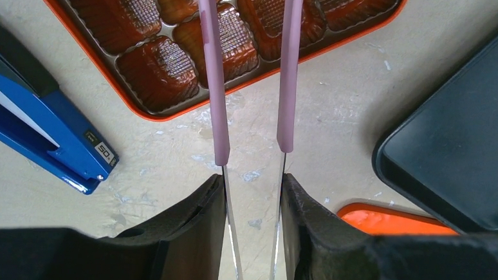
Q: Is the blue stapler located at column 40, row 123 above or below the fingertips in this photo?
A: Above.
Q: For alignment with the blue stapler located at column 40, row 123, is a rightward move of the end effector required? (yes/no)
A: No.
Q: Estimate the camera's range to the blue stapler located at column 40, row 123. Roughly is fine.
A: 9 inches.
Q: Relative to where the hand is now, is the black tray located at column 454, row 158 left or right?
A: Right.
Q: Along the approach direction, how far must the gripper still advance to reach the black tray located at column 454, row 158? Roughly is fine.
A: 3 inches.
